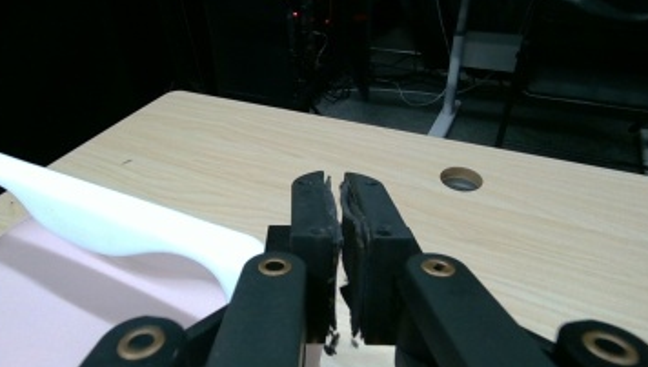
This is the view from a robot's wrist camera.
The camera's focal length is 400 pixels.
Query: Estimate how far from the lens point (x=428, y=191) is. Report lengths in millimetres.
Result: 481
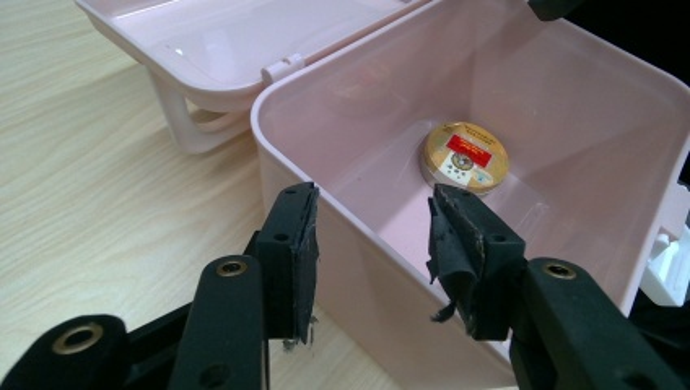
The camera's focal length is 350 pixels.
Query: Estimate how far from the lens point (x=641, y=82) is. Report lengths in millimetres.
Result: 216
